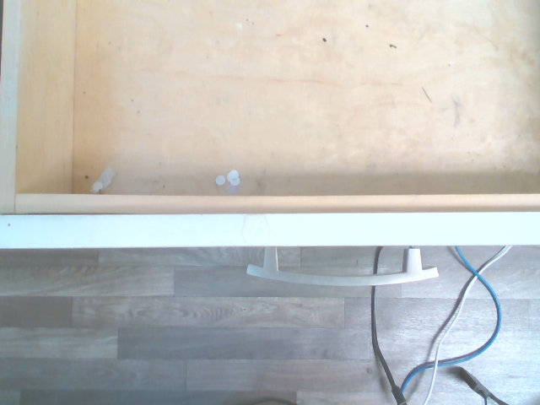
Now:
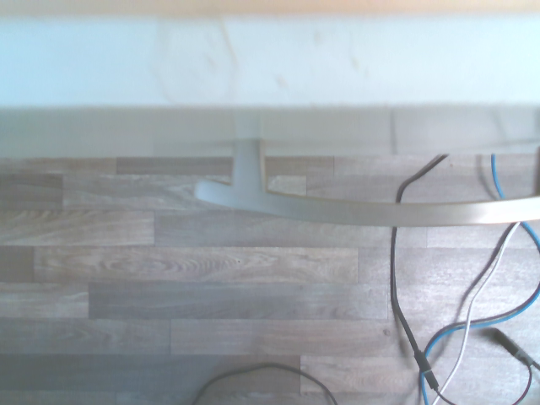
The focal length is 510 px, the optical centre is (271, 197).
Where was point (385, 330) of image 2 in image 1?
[367, 368]
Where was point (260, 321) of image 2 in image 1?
[262, 361]
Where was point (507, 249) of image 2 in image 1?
[467, 299]
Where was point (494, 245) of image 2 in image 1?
[456, 296]
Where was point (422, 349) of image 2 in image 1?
[399, 385]
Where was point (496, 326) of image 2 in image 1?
[460, 365]
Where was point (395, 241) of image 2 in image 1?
[374, 292]
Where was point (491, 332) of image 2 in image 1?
[456, 370]
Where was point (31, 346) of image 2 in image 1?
[67, 383]
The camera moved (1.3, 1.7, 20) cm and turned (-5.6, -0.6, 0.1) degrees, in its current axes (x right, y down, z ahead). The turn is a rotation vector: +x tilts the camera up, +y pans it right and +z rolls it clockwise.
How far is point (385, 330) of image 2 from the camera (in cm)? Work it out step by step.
Same point in image 1: (367, 368)
Lens distortion: small
Corrected for the turn = (367, 368) rotated by (5.6, 0.6, -0.1) degrees = (370, 314)
Shift in y = 314 - 330 = -16 px
Pixels from centre = 314 - 197 = 117 px
Depth = (focal length * move down - pixels from centre * move ahead) / shift = (510 * 1.7 - 117 * 20) / (-16) = (867 - 2340) / (-16) = -1473 / (-16) = 92.1 cm
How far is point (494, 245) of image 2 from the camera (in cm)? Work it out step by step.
Same point in image 1: (456, 296)
Lens distortion: small
Corrected for the turn = (456, 296) rotated by (5.6, 0.6, -0.1) degrees = (460, 245)
Shift in x = 460 - 494 = -34 px
Pixels from centre = 460 - 271 = 189 px
Depth = (focal length * move right - pixels from centre * move ahead) / shift = (510 * 1.3 - 189 * 20) / (-34) = (663 - 3780) / (-34) = -3117 / (-34) = 91.7 cm
